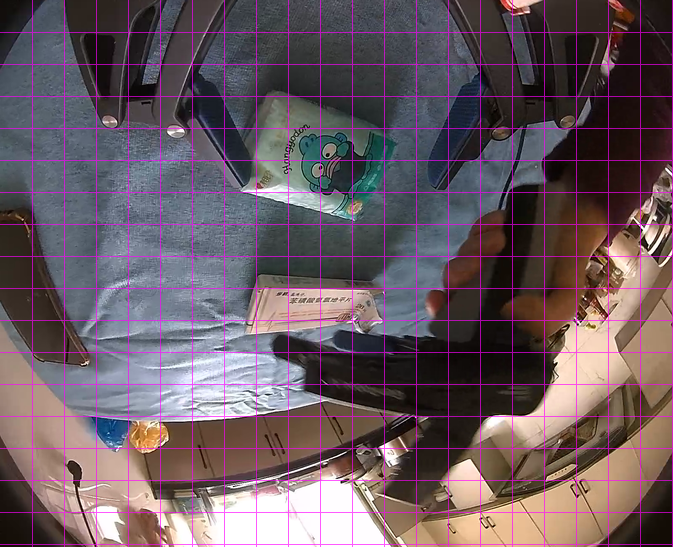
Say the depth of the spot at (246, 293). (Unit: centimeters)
18.2 cm from the camera.
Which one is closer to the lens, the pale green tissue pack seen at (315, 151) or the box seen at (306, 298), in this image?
The nearer one is the pale green tissue pack.
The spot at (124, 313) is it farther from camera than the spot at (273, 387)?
No
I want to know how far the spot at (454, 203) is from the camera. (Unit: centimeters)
Looks like 22.1 cm.
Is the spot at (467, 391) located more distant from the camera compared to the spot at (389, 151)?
No
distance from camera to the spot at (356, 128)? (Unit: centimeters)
It's about 12.1 cm away.
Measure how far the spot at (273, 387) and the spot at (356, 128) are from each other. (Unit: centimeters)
That's roughly 32.3 cm.
